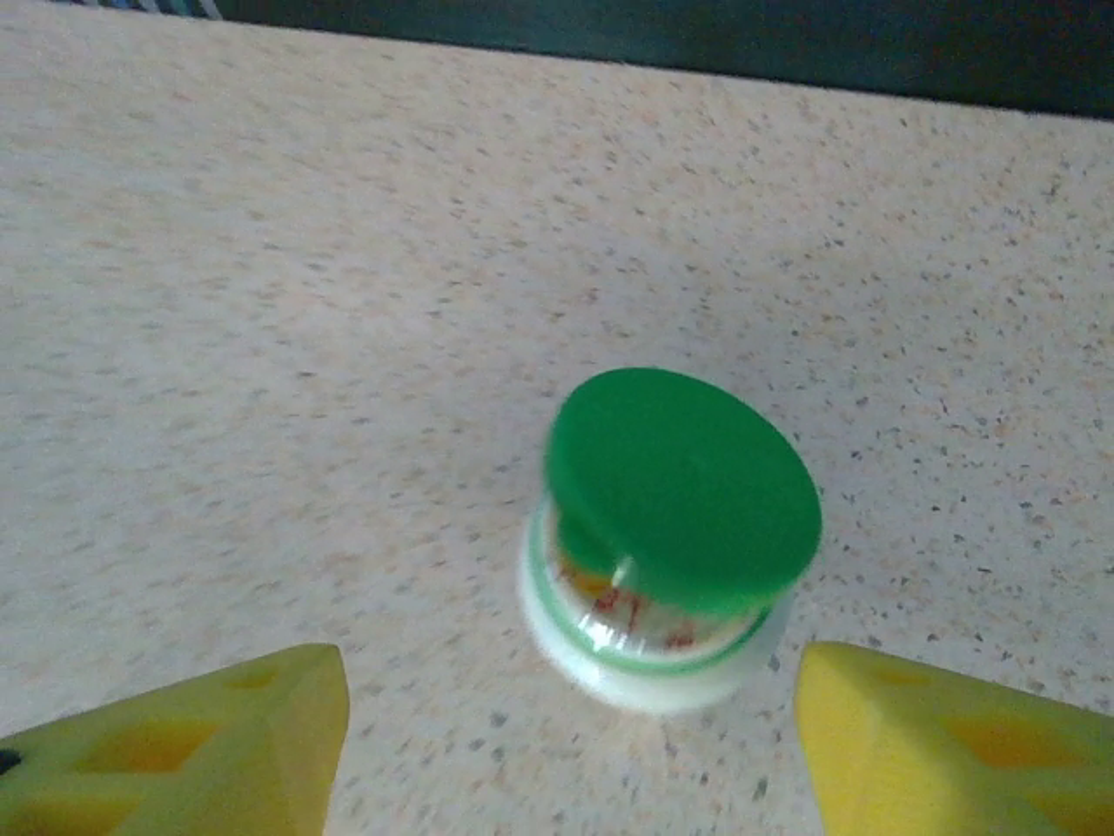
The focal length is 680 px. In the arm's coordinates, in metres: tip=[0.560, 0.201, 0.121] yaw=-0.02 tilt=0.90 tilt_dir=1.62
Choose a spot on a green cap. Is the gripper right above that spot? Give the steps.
Green cap: at (671, 542)
Where the gripper would land: (603, 712)
Error right in the image ≈ 0.014 m
Error up in the image ≈ 0.014 m
Image right, in the arm's axes = (cos(yaw), sin(yaw)) = (cos(-0.02), sin(-0.02)) = (1.000, -0.020)
Image up, in the arm's axes = (-sin(yaw), cos(yaw)) = (0.020, 1.000)
Move = error right · image right + error up · image up = 0.014 · (1.000, -0.020) + 0.014 · (0.020, 1.000) = (0.014, 0.014) m
Goal = tip + move = (0.560, 0.201) + (0.014, 0.014) = (0.574, 0.215) m
Length of the move = √(0.014² + 0.014²) = 0.01980 m
Lined up (within 0.02 m)? 0.01980 < 0.02, so yes
